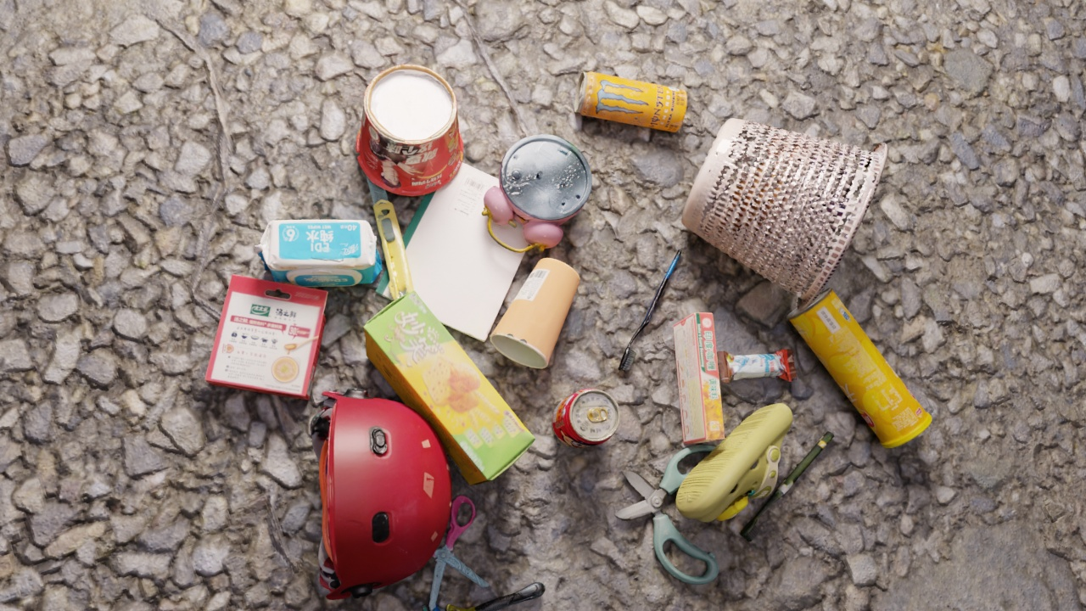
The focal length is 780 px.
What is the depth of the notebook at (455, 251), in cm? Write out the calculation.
Edges: (496, 177), (435, 316)
Actual size ≈ 19.3 cm
Size in the image = √((496 − 435)² + (316 − 177)²) = 152 px
Depth = focal length × actual size / size in the image = 780 × 19.3 / 152 = 99.0 cm
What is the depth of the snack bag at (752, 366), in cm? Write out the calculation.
Edges: (718, 367), (795, 366)
Actual size ≈ 10.0 cm
Size in the image = √((795 − 718)² + (367 − 366)²) = 77 px
Depth = focal length × actual size / size in the image = 780 × 10.0 / 77 = 101.3 cm
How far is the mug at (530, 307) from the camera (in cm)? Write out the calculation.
Edges: (563, 262), (513, 361)
Actual size ≈ 13.8 cm
Size in the image = √((563 − 513)² + (361 − 262)²) = 111 px
Depth = focal length × actual size / size in the image = 780 × 13.8 / 111 = 97.0 cm
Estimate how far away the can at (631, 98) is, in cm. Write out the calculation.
Edges: (578, 92), (685, 113)
Actual size ≈ 14.8 cm
Size in the image = √((685 − 578)² + (113 − 92)²) = 109 px
Depth = focal length × actual size / size in the image = 780 × 14.8 / 109 = 105.9 cm
